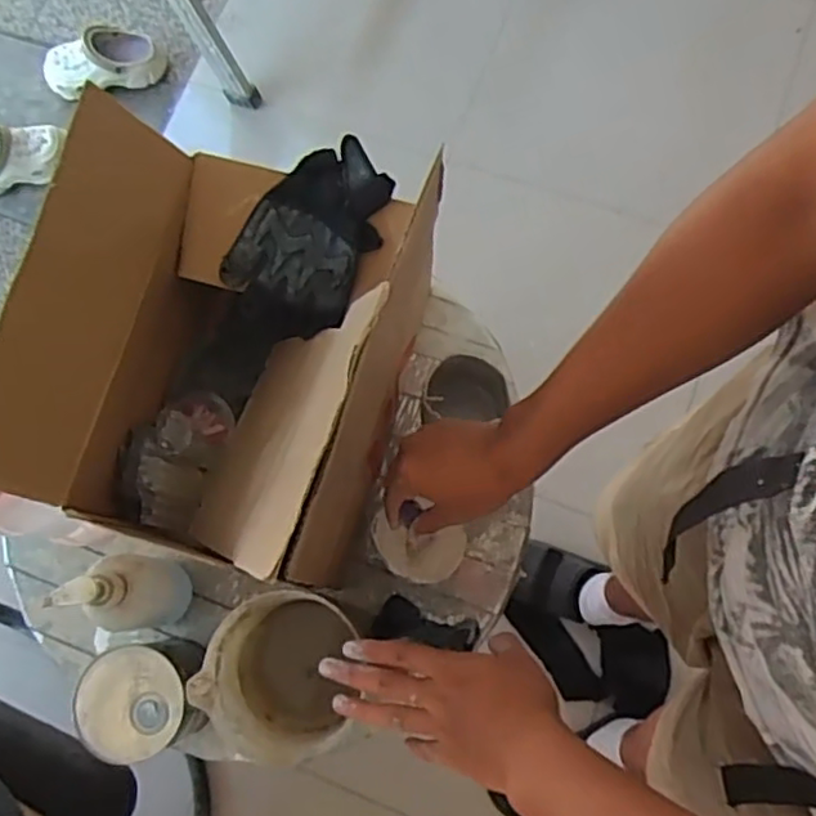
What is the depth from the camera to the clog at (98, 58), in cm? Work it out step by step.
Edges: (42, 73), (165, 53)
Real size across the view ~ 26.9 cm
Size in the image = sqrt((165 - 42)**2 + (73 - 53)**2) = 125 px
Focal length ~ 780 px
Depth = focal length * real size / size in the image = 780 * 26.9 / 125 = 167.9 cm
